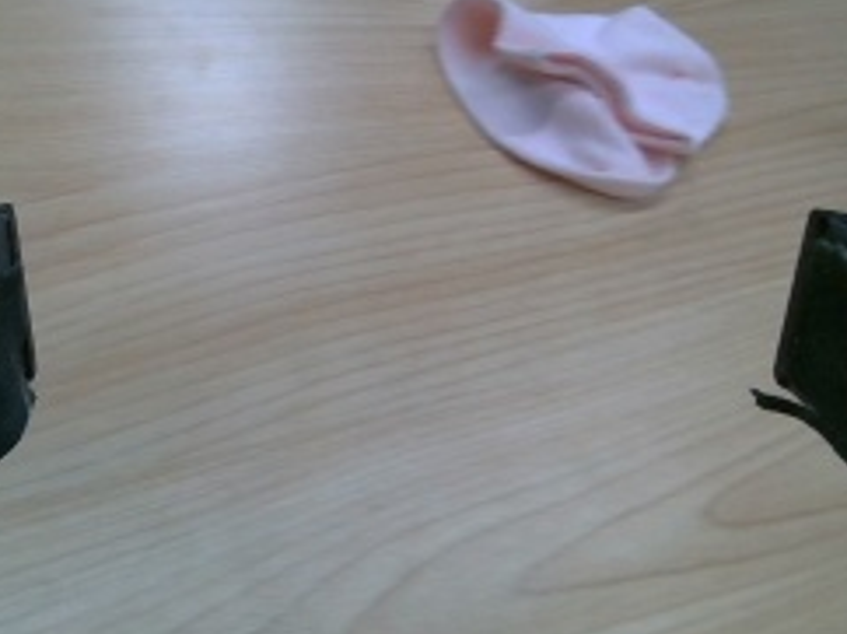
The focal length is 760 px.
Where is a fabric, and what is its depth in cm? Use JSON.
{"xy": [589, 89], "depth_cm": 25.3}
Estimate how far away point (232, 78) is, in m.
0.258
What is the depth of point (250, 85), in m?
0.256
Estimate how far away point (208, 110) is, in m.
0.243
